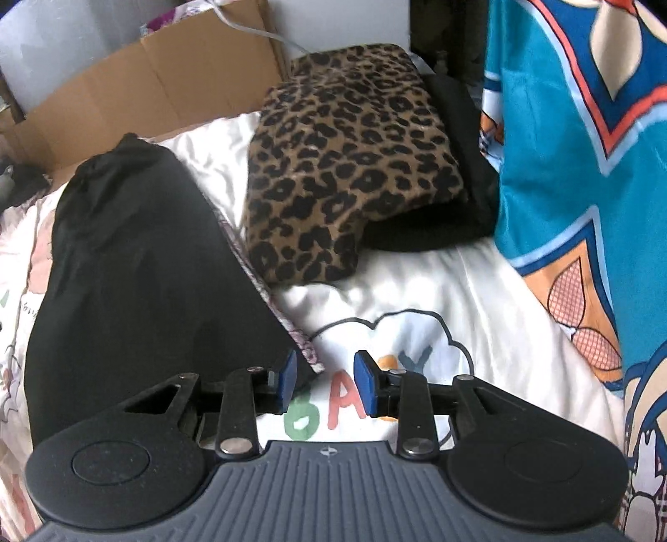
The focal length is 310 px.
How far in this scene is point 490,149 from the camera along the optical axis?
0.27 m

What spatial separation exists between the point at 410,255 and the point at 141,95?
0.60 m

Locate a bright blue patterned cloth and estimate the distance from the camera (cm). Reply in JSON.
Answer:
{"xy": [584, 167], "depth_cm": 15.3}

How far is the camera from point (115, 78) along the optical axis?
1.363ft

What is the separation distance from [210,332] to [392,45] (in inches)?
18.39

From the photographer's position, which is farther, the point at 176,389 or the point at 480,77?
the point at 480,77

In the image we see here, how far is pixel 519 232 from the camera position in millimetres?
245

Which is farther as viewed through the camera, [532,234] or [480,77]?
[480,77]

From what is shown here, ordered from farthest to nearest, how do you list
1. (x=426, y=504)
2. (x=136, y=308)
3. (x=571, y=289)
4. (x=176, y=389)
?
(x=136, y=308)
(x=571, y=289)
(x=176, y=389)
(x=426, y=504)

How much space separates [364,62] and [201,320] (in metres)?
0.38

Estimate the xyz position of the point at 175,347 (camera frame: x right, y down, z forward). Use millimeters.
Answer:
(-146, 63, 261)

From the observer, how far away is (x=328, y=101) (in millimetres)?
288

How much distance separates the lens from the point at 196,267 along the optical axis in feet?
0.97

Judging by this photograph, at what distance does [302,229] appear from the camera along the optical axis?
0.28 metres

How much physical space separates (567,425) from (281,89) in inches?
16.05

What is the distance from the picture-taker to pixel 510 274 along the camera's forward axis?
26.2 cm

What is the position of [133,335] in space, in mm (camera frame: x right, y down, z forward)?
(-207, 58, 275)

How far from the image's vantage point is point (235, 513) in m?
0.04
